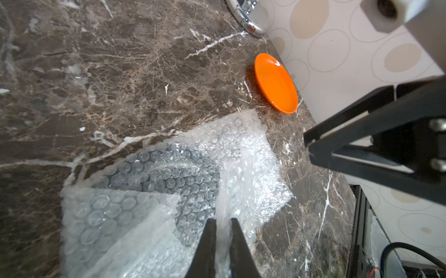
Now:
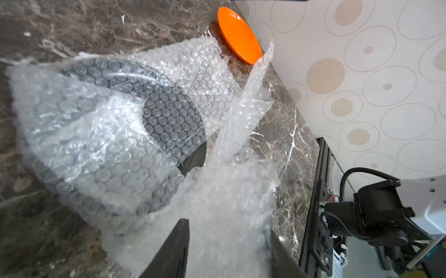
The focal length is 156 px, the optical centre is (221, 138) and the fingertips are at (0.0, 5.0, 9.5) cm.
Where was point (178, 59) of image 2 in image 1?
[216, 138]
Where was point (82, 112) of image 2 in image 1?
[121, 229]
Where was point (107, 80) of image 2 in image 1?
[147, 176]
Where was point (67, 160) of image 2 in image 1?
out of view
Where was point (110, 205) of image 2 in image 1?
out of view
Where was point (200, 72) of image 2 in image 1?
[237, 148]
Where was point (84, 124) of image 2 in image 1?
[121, 249]
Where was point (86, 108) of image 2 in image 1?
[125, 222]
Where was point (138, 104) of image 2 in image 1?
[172, 204]
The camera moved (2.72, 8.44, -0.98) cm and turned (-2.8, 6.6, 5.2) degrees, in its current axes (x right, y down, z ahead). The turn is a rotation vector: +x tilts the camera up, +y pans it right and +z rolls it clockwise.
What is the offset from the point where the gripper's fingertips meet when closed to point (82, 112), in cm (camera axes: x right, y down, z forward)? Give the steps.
Match in image 1: (121, 229)
Lens distortion: small
With the camera's turn undone = (121, 229) rotated by (2.8, -6.6, -5.2) degrees = (106, 236)
Disparity in y = 236 - 112 = 124 px
Pixels from centre = 236 - 138 = 98 px
Depth = (focal length * move down - pixels from centre * move ahead) / disparity = (156 * 8.44 - 98 * (-0.98)) / 124 = (1316.64 - (-96.04)) / 124 = 1412.68 / 124 = 11.4 cm
Right of the camera = (x - centre x) * depth / focal length = (82 - 221) * 11.4 / 156 = -10.2 cm
Down from the camera = (y - centre y) * depth / focal length = (112 - 138) * 11.4 / 156 = -1.9 cm
Offset = (right, down, depth) - fingertips = (-10.2, -1.9, 11.4) - (0.0, 5.0, 9.5) = (-10.2, -6.9, 1.9) cm
Between the fingers? no
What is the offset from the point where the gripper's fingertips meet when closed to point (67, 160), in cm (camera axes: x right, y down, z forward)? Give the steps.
Match in image 1: out of view, so can't triangulate
Depth by eye ~ 11.0 cm
Right of the camera ~ -10.9 cm
Down from the camera ~ 1.4 cm
Offset = (right, down, depth) - fingertips = (-10.9, 1.4, 11.0) - (0.0, 5.0, 9.5) = (-10.9, -3.6, 1.5) cm
Between the fingers? no
